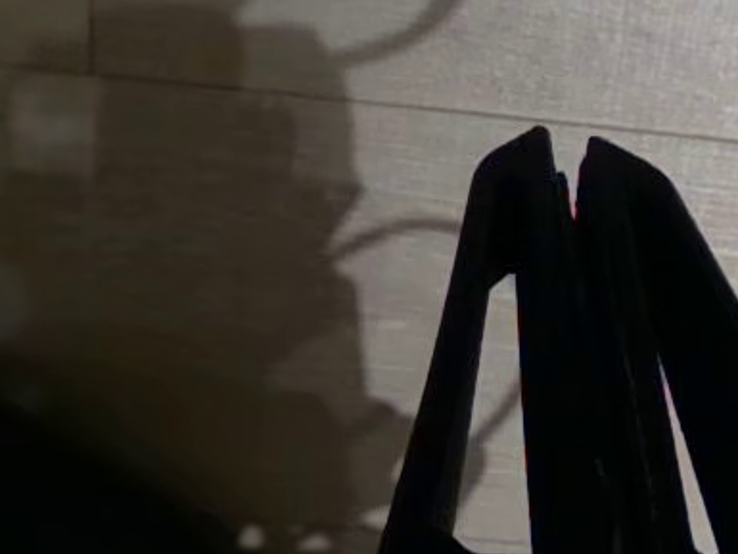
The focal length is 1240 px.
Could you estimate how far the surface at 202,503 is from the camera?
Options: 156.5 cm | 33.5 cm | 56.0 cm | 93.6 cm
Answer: 56.0 cm
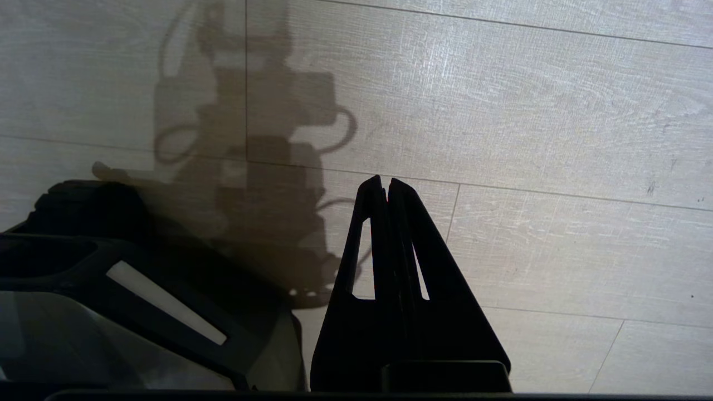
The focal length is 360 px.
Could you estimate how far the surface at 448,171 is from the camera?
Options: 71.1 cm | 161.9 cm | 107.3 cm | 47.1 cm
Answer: 47.1 cm
